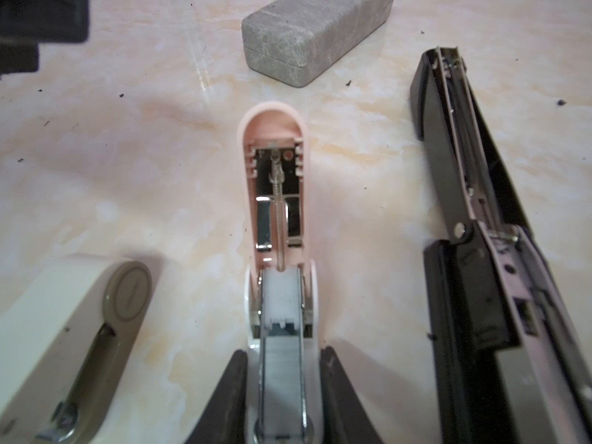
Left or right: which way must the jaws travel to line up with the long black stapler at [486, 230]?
I'm going with right.

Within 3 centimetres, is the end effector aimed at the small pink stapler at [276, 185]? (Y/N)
N.

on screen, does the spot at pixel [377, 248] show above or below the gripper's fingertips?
In the 2D image, the spot at pixel [377, 248] is above the gripper's fingertips.

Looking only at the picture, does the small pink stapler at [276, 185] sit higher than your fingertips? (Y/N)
Y.

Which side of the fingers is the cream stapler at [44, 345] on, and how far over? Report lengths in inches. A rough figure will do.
Roughly 3 inches left.

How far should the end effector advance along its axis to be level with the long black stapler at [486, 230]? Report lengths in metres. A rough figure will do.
Around 0.02 metres to go.

